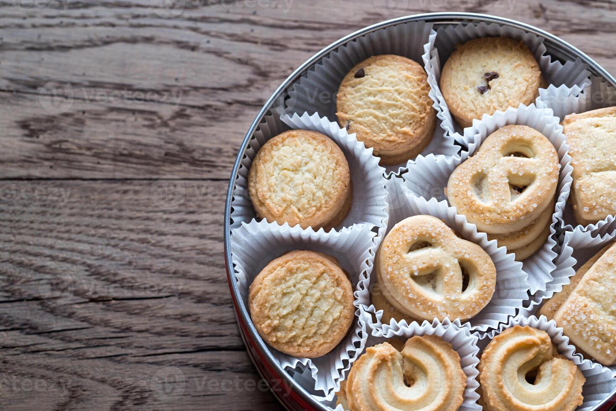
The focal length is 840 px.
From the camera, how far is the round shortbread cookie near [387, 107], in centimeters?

It's roughly 38.2 centimeters from the lens.

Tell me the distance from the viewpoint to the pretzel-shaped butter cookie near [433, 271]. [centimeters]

Approximately 35.3 centimeters.

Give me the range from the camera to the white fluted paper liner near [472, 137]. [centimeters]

Close to 37.3 centimeters.

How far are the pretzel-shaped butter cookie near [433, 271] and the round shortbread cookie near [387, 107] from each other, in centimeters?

Somewhere around 7.9 centimeters.

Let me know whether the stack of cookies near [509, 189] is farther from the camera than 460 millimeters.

Nope

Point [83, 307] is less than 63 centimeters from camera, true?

Yep

